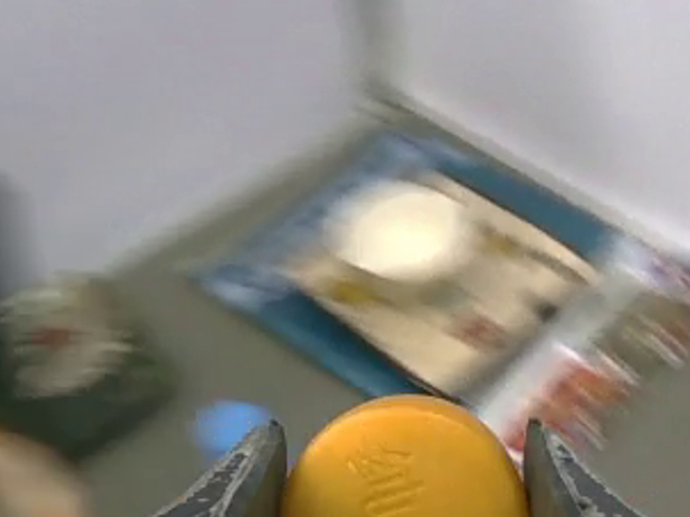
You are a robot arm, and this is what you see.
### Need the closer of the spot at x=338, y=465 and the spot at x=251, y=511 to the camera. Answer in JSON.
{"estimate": "spot at x=251, y=511"}

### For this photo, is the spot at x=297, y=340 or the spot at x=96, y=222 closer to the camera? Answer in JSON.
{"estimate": "spot at x=297, y=340"}

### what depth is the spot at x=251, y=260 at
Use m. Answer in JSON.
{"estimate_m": 0.88}

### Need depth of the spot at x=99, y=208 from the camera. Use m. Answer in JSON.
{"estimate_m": 0.95}

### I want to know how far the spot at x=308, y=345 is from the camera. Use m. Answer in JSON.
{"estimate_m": 0.78}

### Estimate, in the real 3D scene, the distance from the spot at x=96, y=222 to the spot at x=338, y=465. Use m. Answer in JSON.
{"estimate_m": 0.86}

